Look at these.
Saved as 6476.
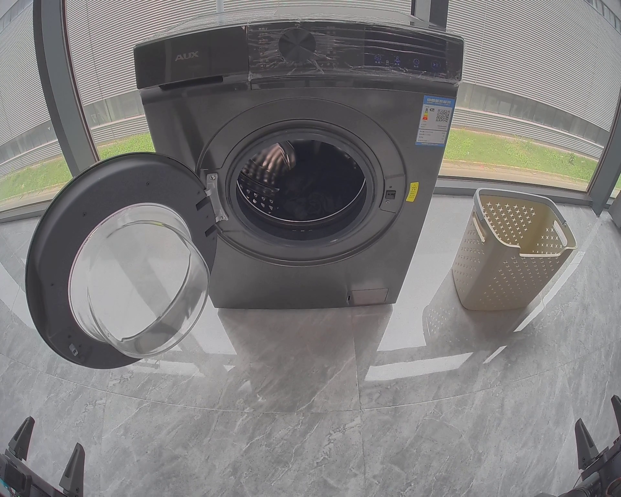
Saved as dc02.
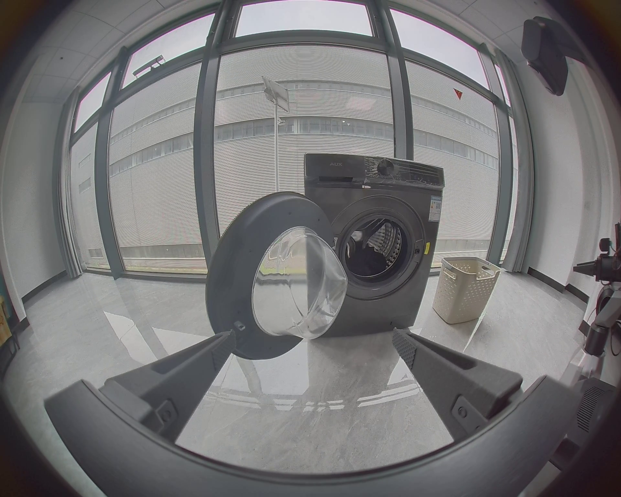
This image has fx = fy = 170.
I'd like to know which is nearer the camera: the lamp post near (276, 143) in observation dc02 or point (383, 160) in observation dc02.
Point (383, 160) in observation dc02 is the nearer one.

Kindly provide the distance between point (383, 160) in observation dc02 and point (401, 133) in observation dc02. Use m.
Just about 0.781 m.

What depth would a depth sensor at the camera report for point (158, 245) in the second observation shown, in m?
Depth: 1.262 m.

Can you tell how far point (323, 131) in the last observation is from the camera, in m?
About 1.052 m.

